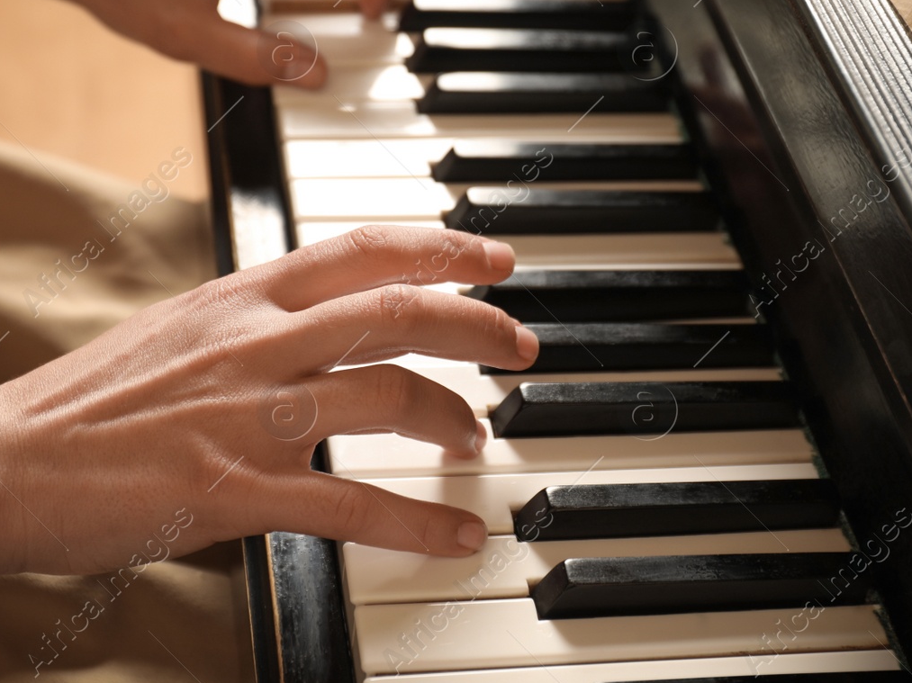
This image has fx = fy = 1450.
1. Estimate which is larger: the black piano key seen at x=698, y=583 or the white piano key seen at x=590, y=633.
the white piano key
